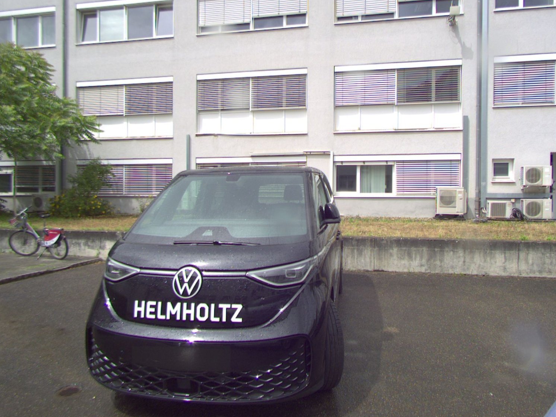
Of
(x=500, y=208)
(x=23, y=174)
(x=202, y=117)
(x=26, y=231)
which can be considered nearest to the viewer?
(x=26, y=231)

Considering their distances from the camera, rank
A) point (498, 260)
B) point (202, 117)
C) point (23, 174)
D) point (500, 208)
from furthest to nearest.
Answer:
point (23, 174)
point (202, 117)
point (500, 208)
point (498, 260)

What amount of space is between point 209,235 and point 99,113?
14.2 metres

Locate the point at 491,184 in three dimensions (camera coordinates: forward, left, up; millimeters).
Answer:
(11983, -7046, 756)

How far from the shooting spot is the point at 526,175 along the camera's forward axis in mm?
11356

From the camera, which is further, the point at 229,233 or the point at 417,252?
the point at 417,252

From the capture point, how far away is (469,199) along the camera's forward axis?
1212cm

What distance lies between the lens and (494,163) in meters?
12.0

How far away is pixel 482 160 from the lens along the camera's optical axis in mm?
11985

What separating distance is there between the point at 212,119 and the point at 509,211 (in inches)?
421

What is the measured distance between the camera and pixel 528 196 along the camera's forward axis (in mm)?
11753

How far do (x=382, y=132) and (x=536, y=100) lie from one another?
16.3 ft

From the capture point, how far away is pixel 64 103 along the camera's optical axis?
41.7 ft

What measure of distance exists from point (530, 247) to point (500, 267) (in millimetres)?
656

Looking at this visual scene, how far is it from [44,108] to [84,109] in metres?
3.67

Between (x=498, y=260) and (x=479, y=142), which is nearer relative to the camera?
(x=498, y=260)

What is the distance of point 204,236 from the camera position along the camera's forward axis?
3013 mm

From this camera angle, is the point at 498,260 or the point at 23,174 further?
the point at 23,174

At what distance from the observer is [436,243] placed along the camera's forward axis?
725 centimetres

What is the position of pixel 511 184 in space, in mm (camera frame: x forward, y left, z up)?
(11848, -7624, 748)

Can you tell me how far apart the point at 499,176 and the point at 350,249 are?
7.55 m

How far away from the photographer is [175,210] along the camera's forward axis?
3.90 meters

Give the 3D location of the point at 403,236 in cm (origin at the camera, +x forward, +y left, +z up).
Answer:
(749, -257, -54)
